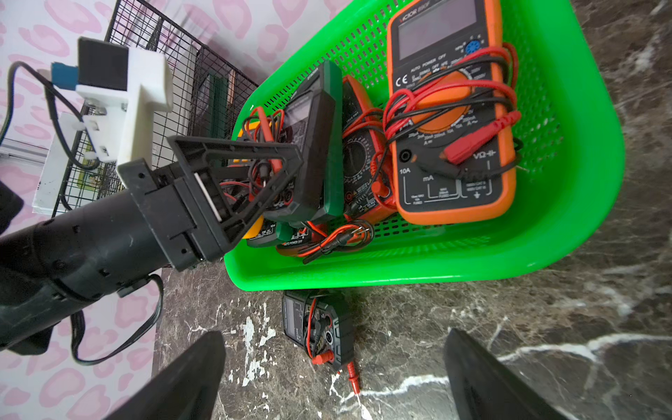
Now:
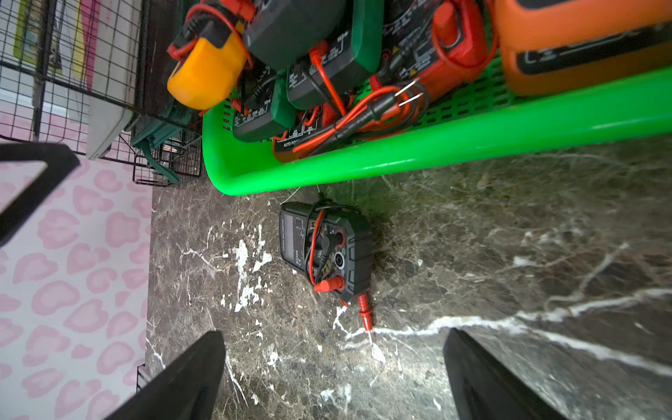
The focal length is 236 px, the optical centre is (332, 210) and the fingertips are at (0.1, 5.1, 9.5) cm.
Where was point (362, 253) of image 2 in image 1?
[345, 331]
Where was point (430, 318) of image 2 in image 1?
[401, 378]
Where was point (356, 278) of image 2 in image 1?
[342, 351]
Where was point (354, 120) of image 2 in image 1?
[331, 242]
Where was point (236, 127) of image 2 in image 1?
[249, 240]
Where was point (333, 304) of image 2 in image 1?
[329, 372]
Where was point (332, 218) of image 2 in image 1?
[322, 305]
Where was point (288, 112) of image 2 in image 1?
[288, 231]
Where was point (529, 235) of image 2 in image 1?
[454, 311]
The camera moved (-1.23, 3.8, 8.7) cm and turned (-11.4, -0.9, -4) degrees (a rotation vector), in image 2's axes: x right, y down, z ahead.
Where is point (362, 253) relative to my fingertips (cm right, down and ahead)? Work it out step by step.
Match in image 1: (345, 331)
Lens distortion: small, but non-square pixels can throw off triangulation
Depth by eye ≈ 18.3 cm
Right of the camera ≈ 2.3 cm
Down from the camera ≈ 3.1 cm
From the fingertips = (right, down, depth) - fingertips = (2.3, 3.1, 18.3) - (0.1, 5.1, 9.5) = (2.2, -2.0, 8.8) cm
Between the fingers? no
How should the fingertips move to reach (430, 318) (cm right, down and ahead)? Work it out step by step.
Match in image 1: (401, 378)
Lens distortion: small
With the camera's turn undone = (401, 378) rotated by (11.4, 0.9, 4) degrees = (388, 320)
Parallax in x = 388 - 430 = -42 px
Pixels from centre = 388 - 332 = 56 px
Depth = (focal length · move right - pixels from centre · move ahead) / parallax = (236 · (-1.23) - 56 · 8.7) / (-42) = (-290.28 - 487.2) / (-42) = -777.48 / (-42) = 18.5 cm
Right of the camera ≈ 7.7 cm
Down from the camera ≈ 7.9 cm
From the fingertips = (right, down, depth) - fingertips = (7.7, 7.9, 18.5) - (0.1, 5.1, 9.5) = (7.6, 2.8, 9.0) cm
Between the fingers? no
